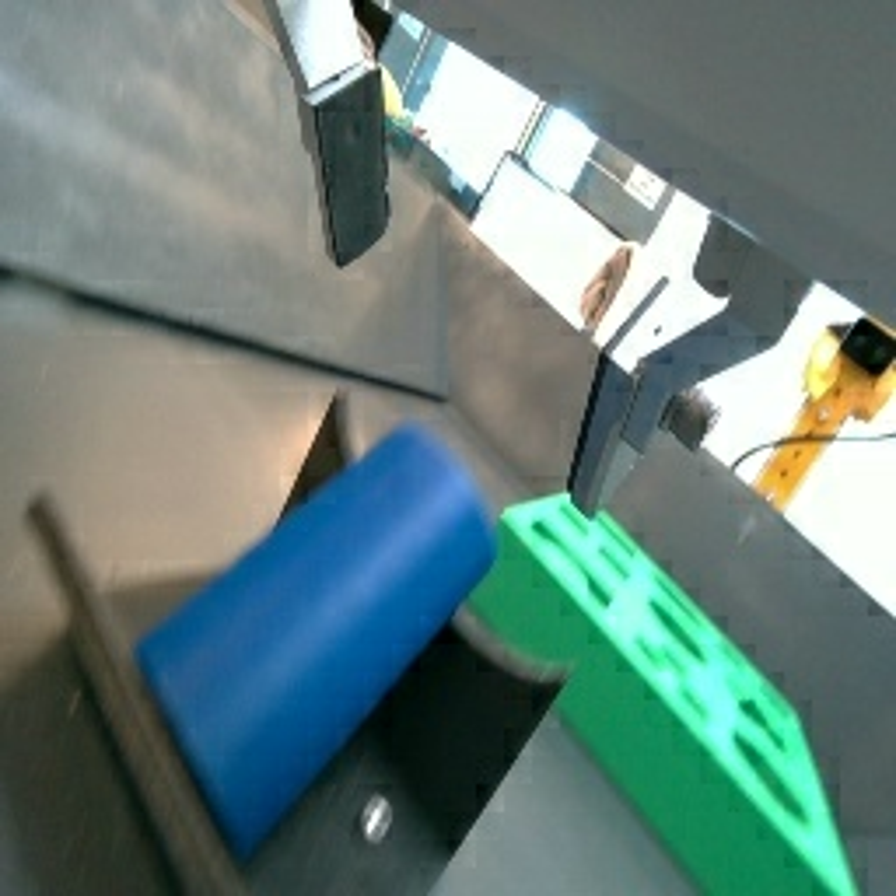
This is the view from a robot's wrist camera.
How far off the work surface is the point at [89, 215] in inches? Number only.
1.2
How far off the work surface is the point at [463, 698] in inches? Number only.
1.8
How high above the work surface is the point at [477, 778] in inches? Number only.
1.3
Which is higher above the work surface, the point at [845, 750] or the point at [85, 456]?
point at [845, 750]
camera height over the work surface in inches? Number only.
5.6
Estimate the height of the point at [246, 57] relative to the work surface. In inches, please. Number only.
5.1
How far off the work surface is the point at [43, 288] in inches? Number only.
0.0
